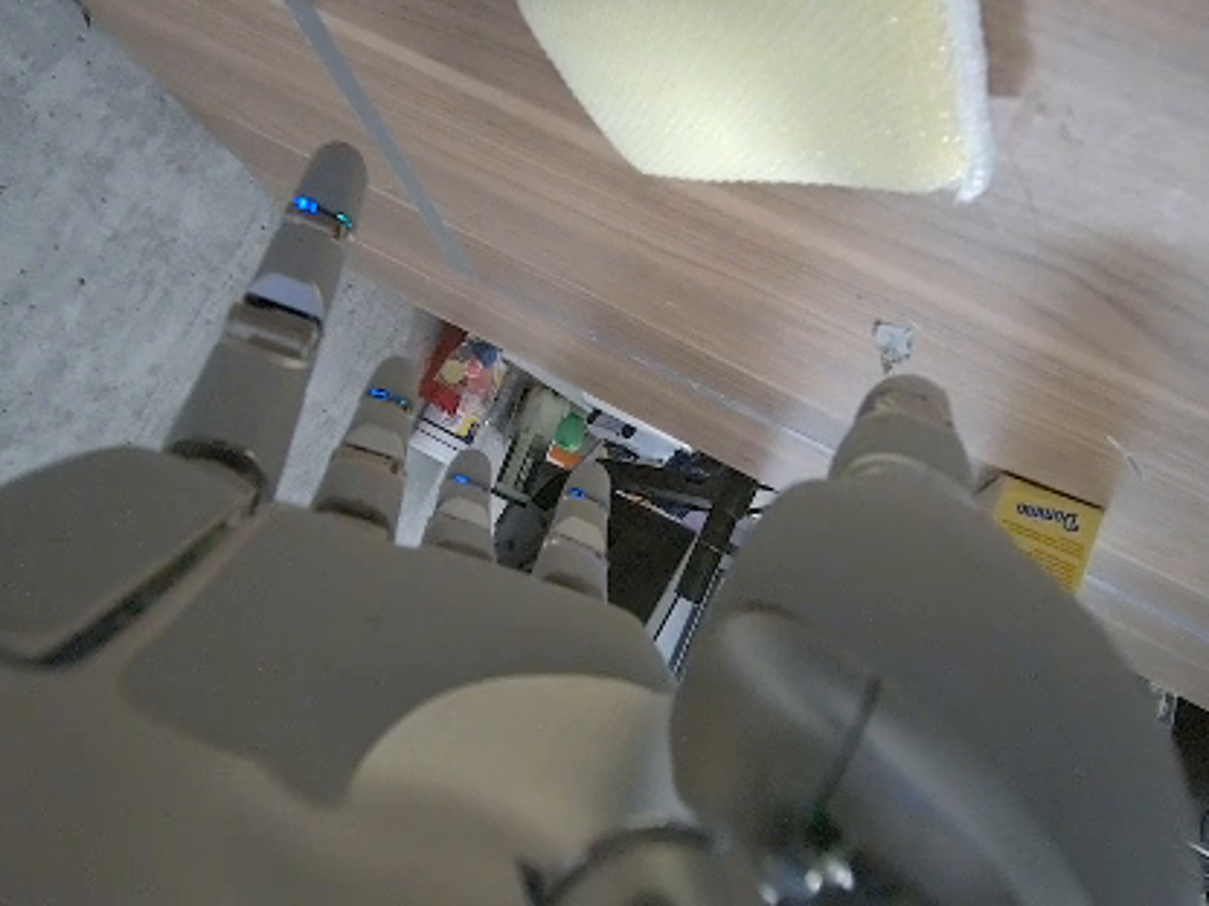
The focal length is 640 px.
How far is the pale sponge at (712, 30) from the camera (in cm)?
14.6
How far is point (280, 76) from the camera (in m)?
0.34
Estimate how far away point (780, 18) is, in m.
0.13
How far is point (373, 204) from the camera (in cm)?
47.0
